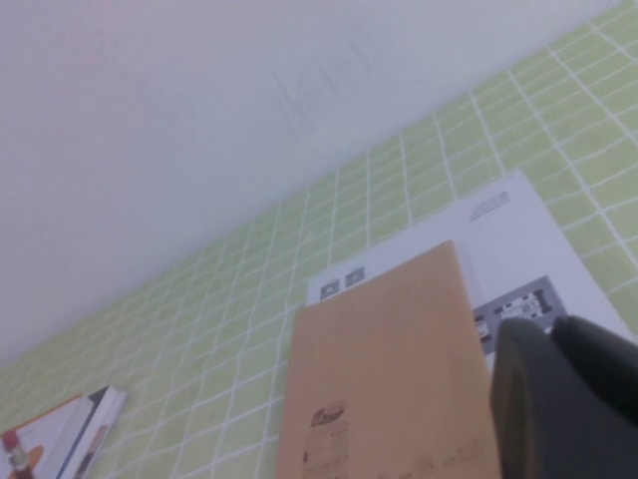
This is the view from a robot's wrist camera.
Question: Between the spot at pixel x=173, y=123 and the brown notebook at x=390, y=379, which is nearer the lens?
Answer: the brown notebook at x=390, y=379

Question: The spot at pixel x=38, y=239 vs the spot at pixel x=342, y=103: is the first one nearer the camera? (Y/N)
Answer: N

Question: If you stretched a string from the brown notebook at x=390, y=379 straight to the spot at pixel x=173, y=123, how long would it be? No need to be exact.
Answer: approx. 55 cm

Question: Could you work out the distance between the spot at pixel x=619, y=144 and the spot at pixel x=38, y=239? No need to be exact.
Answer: approx. 81 cm

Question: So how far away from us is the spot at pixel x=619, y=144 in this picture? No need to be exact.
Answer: approx. 47 cm

